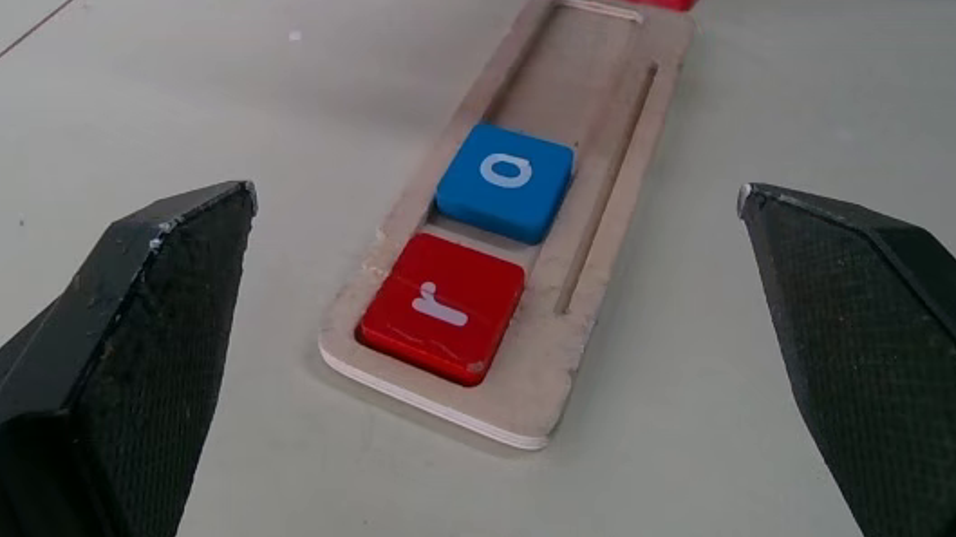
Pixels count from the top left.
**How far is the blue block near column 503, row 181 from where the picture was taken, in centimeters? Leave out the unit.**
20.0

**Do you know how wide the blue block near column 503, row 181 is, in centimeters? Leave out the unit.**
3.3

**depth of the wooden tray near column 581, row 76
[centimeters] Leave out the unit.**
24.2

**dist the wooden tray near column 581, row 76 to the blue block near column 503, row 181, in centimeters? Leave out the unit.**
6.2

